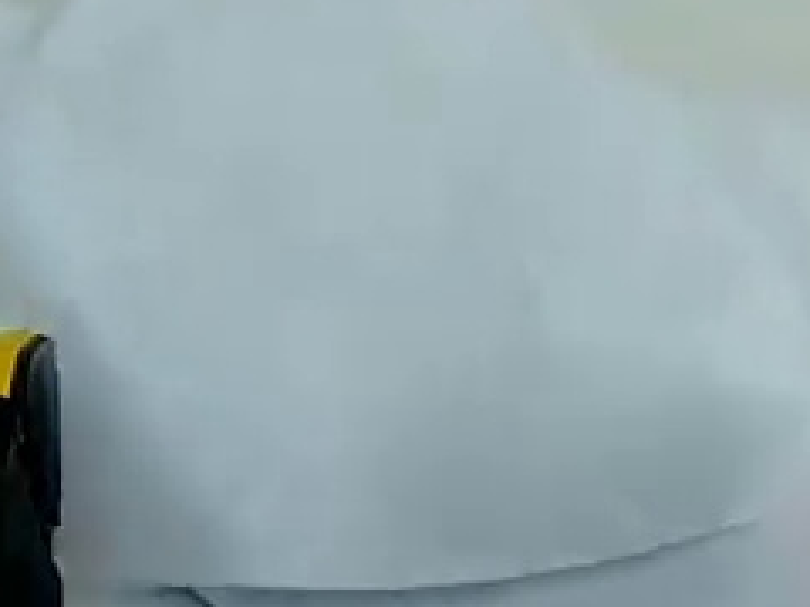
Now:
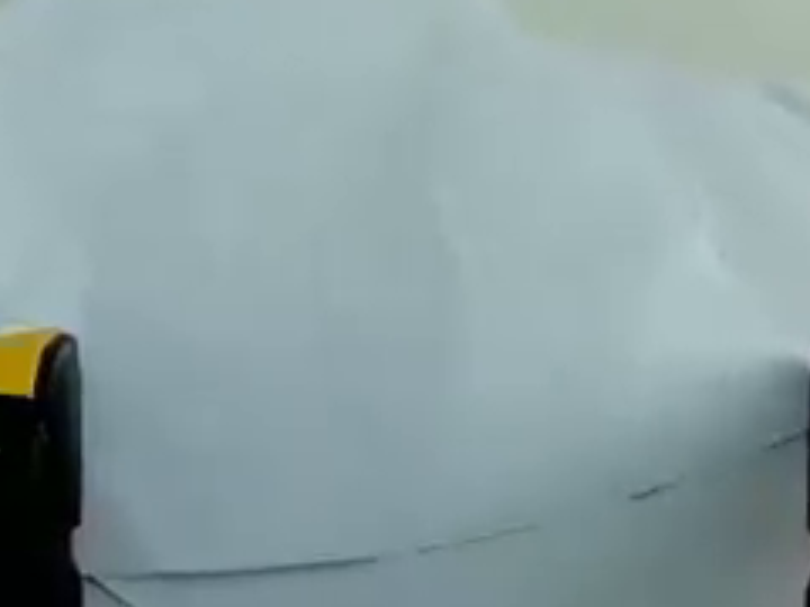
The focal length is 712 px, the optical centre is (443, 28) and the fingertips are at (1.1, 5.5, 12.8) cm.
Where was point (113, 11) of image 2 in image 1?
[192, 9]
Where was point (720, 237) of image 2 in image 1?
[784, 274]
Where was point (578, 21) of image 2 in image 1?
[660, 40]
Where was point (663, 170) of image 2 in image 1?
[735, 203]
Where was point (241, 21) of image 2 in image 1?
[325, 27]
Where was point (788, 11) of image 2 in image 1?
out of view
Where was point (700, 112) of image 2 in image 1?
[774, 143]
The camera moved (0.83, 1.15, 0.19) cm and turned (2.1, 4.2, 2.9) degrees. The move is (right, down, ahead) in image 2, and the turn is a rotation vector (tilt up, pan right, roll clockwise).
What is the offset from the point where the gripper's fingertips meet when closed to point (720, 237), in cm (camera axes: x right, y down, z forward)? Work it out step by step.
Match in image 1: (784, 274)
Lens distortion: too large to triangulate
Estimated depth ≈ 14.4 cm
Right of the camera ≈ 6.1 cm
Down from the camera ≈ 4.6 cm
From the fingertips = (right, down, depth) − fingertips = (6.1, 4.6, 14.4) − (1.1, 5.5, 12.8) = (5.0, -0.9, 1.6) cm
Between the fingers? no
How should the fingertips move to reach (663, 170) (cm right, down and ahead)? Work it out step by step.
Match in image 1: (735, 203)
Lens distortion: too large to triangulate
Estimated depth ≈ 16.8 cm
Right of the camera ≈ 5.5 cm
Down from the camera ≈ 3.5 cm
From the fingertips = (right, down, depth) − fingertips = (5.5, 3.5, 16.8) − (1.1, 5.5, 12.8) = (4.4, -2.0, 4.0) cm
Between the fingers? no
